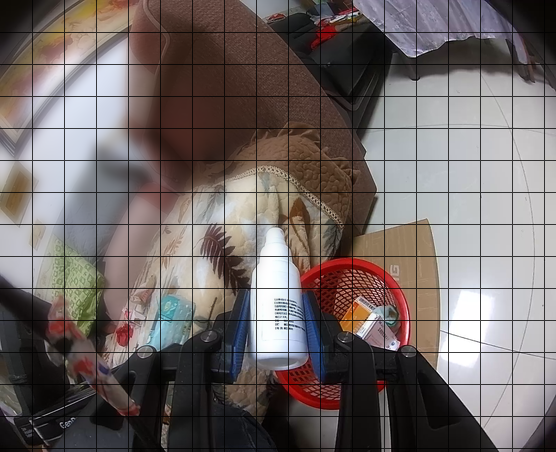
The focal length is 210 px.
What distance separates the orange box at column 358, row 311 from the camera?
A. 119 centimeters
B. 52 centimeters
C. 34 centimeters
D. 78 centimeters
C
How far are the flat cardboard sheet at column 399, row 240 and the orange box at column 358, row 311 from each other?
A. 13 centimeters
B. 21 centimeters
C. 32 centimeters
B
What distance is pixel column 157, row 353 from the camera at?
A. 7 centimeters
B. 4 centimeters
A
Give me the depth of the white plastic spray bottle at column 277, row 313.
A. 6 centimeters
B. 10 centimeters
B
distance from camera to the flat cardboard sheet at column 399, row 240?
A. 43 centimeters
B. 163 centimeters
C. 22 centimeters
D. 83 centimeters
A
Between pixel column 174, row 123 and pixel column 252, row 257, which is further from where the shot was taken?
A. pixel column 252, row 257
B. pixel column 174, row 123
B
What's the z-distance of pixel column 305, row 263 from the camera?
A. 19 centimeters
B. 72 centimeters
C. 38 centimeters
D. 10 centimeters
C
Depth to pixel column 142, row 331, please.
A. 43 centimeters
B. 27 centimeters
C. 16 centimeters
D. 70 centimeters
A
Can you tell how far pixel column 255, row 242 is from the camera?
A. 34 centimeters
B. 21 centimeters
A
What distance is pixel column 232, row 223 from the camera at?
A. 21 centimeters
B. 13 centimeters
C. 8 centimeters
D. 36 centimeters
D
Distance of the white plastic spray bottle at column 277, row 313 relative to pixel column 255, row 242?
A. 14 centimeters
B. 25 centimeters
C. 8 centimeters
B
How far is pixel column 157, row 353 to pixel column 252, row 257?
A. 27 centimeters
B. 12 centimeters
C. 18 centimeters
A
